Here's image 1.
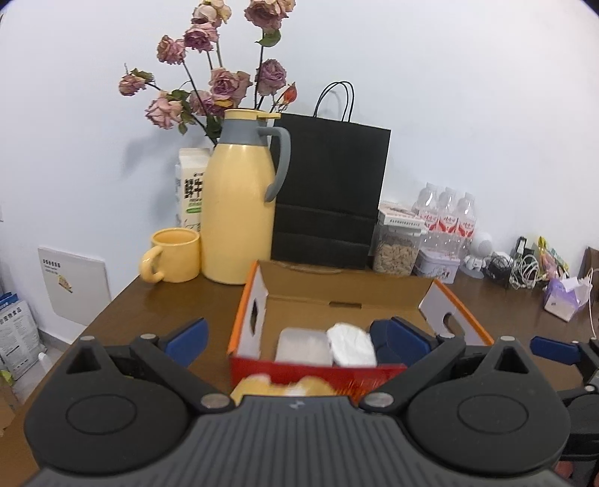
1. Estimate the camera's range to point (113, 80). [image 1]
Approx. 59.0 cm
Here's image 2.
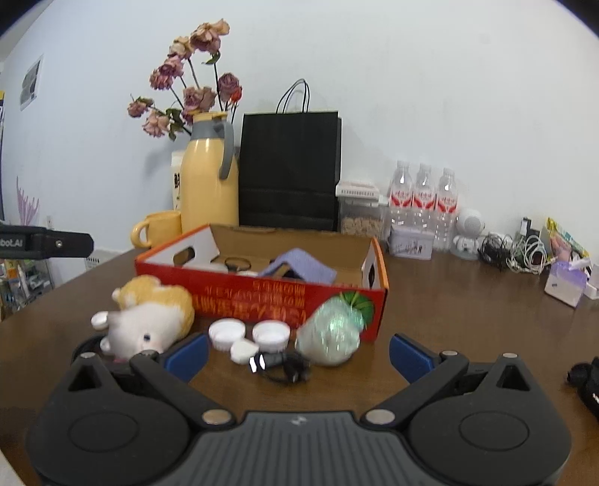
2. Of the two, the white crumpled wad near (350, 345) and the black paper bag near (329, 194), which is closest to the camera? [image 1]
The white crumpled wad
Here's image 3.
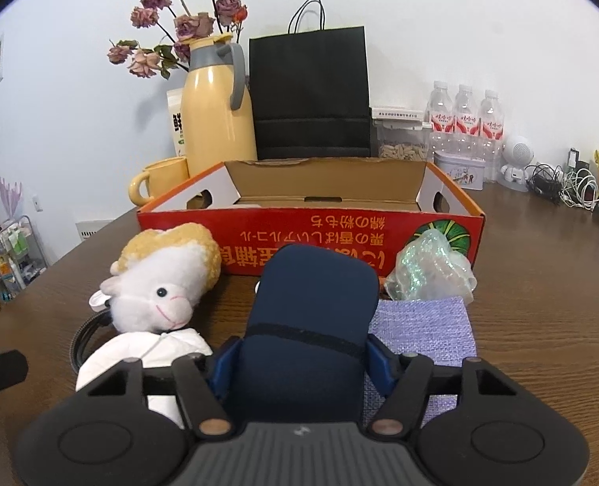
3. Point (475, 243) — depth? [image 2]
Approx. 64.8 cm
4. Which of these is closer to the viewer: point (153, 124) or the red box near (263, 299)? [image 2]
The red box near (263, 299)
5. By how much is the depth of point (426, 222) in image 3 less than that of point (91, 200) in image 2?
76.6 cm
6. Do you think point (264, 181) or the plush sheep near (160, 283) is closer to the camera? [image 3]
The plush sheep near (160, 283)
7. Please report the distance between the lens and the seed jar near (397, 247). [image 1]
Approx. 61.1 cm
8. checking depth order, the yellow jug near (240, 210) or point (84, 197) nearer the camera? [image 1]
The yellow jug near (240, 210)
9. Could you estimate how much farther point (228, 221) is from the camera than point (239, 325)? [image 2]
Approx. 30.1 cm
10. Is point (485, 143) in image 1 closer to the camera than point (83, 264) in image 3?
No
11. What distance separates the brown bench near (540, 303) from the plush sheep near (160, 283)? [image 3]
Approx. 32.3 cm
